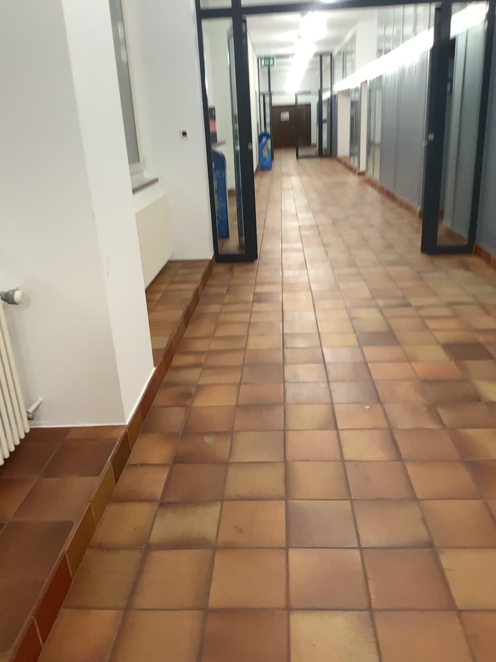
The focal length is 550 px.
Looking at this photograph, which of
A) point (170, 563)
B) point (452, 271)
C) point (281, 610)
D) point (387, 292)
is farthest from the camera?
point (452, 271)

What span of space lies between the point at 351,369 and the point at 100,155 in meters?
1.75

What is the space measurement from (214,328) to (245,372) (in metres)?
0.74

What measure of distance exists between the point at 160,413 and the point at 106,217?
1.04m

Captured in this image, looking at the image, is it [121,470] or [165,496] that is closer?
[165,496]

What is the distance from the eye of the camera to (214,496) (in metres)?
2.13

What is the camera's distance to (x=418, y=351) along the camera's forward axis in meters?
3.27

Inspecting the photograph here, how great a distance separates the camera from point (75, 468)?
7.05 ft

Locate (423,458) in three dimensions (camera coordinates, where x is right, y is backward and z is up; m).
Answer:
(0.74, -2.27, -0.56)

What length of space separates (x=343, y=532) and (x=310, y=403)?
93 cm

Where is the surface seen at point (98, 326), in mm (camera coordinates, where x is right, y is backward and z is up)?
(-634, -2328, -9)

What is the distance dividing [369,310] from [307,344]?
0.74 metres

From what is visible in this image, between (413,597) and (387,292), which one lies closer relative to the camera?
(413,597)

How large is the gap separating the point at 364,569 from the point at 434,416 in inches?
40.3

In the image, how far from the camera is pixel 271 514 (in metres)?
2.01

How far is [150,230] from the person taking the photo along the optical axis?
4445 mm

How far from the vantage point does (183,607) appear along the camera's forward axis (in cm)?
166

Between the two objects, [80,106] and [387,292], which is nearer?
[80,106]

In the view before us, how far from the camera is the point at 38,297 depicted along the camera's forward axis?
7.54ft

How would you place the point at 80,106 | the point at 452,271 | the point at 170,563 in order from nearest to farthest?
1. the point at 170,563
2. the point at 80,106
3. the point at 452,271

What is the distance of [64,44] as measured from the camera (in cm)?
197

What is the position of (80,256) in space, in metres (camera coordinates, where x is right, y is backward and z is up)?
(-0.68, -2.23, 0.28)

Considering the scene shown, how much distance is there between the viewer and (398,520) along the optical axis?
76.5 inches
